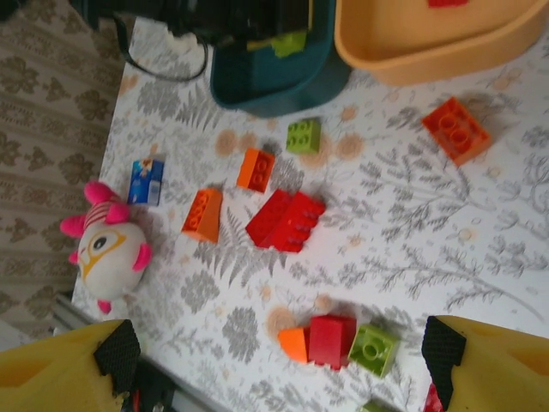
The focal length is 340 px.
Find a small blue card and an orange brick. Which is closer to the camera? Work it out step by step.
Small blue card: pixel (147, 171), depth ≈ 52.4 cm
Orange brick: pixel (201, 225), depth ≈ 42.1 cm
Depths: 42.1 < 52.4
Answer: orange brick
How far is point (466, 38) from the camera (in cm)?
29.4
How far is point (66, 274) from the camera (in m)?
0.712
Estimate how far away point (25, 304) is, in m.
0.657
